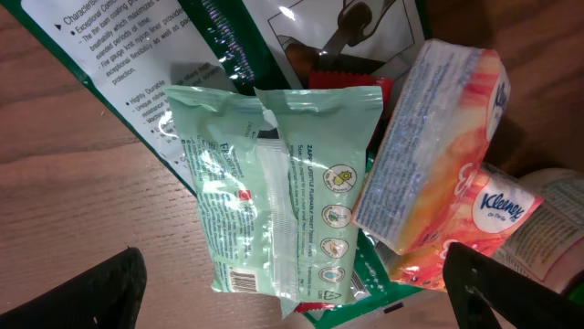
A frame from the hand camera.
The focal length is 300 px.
1. What's the distance between the pale green wipes packet at (284, 191) and the orange tissue pack at (437, 174)? Round it.
6 cm
2. Checking: how far is the barcode at (243, 280) from my camera right now? Round it.
16 cm
3. How far is the pale green wipes packet at (284, 191) from me, looking through this camera? Round it.
12 cm
4. Next, the distance between the point at (322, 58) and the barcode at (243, 280). Round it.
12 cm
5. How far does the dark green bag at (182, 55) sit from the point at (28, 166)? Round it.
10 cm
6. Is the orange tissue pack at (437, 174) more remote from the camera than the point at (318, 313)? Reply YES or NO.
NO
7. In this picture, how far from the camera is the point at (69, 170)? Round it.
15 cm
